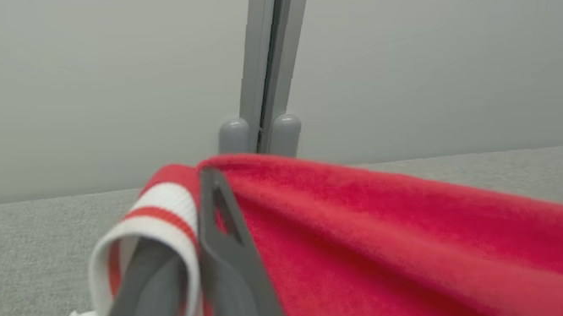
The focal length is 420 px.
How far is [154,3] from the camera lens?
41.7cm

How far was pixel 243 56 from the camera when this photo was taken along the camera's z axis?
487mm

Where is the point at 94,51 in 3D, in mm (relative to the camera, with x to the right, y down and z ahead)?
(-203, -118, 425)

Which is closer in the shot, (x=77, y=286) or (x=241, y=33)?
(x=77, y=286)

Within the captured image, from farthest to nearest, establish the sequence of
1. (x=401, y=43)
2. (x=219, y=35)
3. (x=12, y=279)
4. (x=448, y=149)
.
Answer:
1. (x=448, y=149)
2. (x=401, y=43)
3. (x=219, y=35)
4. (x=12, y=279)

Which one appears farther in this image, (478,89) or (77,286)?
(478,89)

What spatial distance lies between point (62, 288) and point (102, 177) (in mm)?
363

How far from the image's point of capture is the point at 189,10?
0.434 meters

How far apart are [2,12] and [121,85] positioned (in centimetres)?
14.2

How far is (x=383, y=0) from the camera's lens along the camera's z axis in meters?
0.501

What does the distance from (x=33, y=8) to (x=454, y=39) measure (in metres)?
0.495

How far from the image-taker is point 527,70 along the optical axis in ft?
2.042

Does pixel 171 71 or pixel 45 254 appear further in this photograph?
pixel 171 71

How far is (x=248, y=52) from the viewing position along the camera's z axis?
0.487 metres

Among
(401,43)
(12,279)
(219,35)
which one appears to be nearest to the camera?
(12,279)

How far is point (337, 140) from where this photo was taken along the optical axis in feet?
2.046

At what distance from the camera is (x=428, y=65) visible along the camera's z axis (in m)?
0.576

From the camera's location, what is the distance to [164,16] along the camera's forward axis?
43.0 centimetres

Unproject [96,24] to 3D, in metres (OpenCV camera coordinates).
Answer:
(-0.193, -0.142, 0.410)

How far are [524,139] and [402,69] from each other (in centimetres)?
27.4

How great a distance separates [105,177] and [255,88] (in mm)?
234

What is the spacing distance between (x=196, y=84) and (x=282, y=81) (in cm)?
11.1

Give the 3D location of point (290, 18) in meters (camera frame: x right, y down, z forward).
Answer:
(0.009, -0.161, 0.484)
